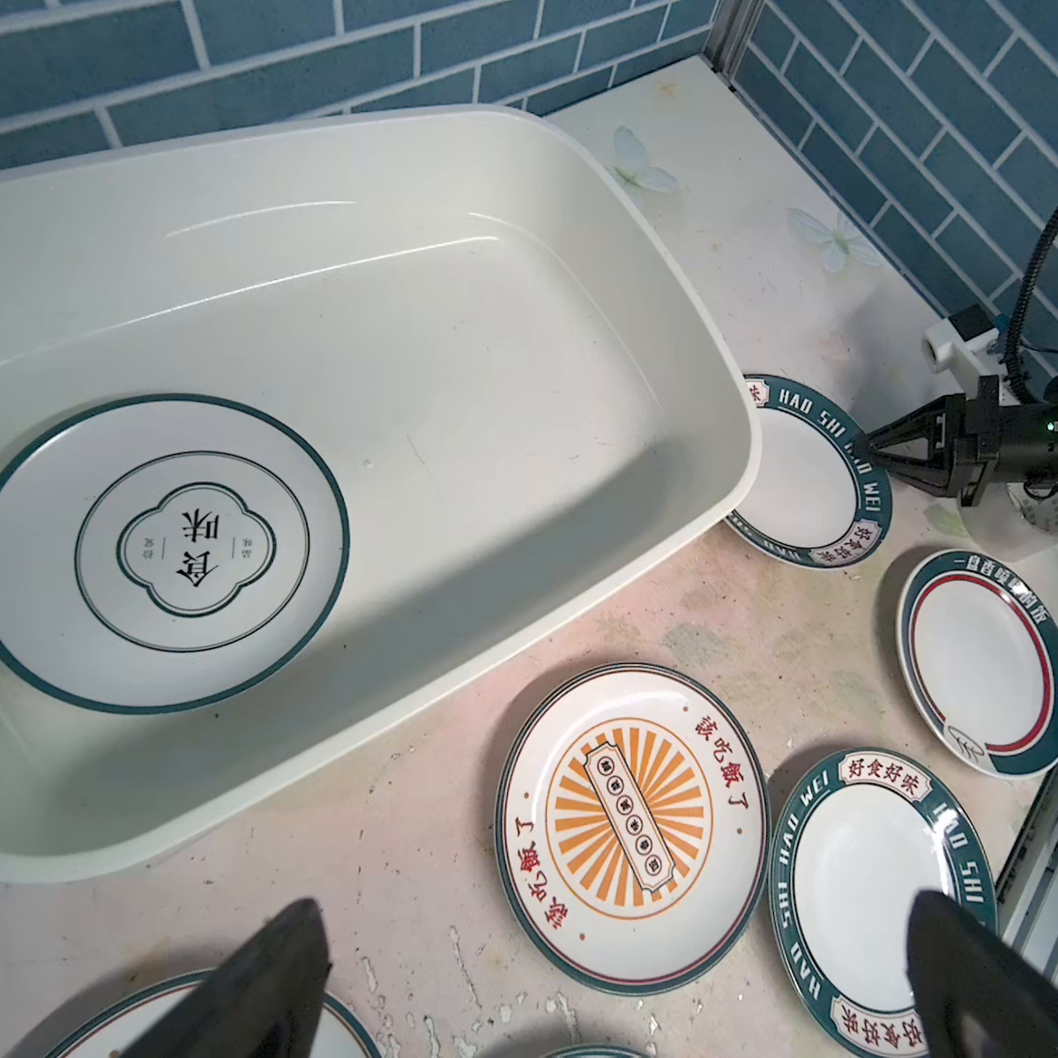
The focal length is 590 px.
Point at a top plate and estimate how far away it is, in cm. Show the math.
Location: (157, 545)
Opposite edges: (157, 396), (157, 711)
Size in pixels = 711 - 396 = 315 px
Real size: about 17.9 cm
Depth = focal length * real size / size in pixels = 590 * 17.9 / 315 = 33.5 cm
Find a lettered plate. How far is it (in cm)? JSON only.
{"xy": [986, 663], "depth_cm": 50.8}
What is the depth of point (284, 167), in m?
0.369
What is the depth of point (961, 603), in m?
0.518
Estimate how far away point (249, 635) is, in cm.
34.0
